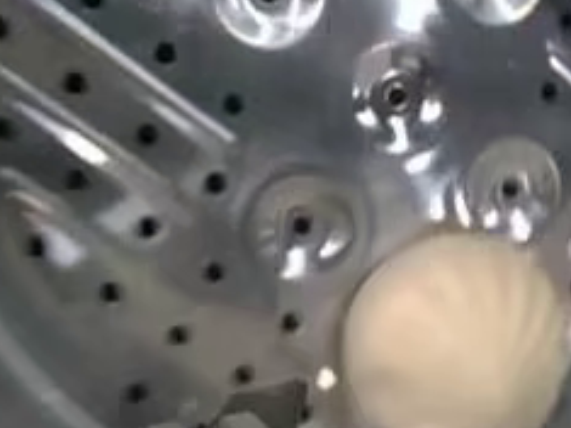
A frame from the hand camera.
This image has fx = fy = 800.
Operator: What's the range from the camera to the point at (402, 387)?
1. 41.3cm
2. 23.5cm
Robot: 2
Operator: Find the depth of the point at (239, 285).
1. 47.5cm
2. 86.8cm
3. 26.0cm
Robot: 3
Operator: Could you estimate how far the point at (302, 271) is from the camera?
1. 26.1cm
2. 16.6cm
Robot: 1
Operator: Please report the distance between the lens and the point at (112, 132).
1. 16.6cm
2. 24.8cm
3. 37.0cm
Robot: 2
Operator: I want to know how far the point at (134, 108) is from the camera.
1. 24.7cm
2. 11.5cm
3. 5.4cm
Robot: 1
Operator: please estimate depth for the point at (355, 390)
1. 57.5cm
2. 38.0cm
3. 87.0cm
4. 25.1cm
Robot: 4
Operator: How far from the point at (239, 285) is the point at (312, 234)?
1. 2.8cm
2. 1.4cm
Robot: 1
